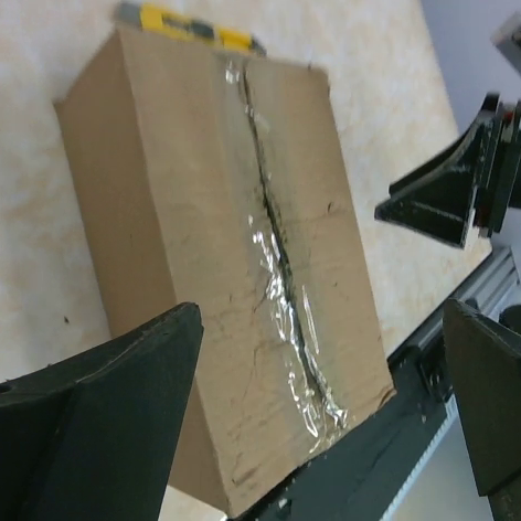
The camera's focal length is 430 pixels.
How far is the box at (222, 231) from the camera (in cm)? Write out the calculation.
Real size ≈ 26.2 cm
Opposite edges: (180, 42), (279, 482)
Apparent size = sqrt((279 - 180)^2 + (482 - 42)^2) = 451 px
Depth = focal length * real size / apparent size = 430 * 26.2 / 451 = 25.0 cm
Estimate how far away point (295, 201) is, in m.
0.30
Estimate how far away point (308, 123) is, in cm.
31.8
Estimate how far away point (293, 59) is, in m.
0.47
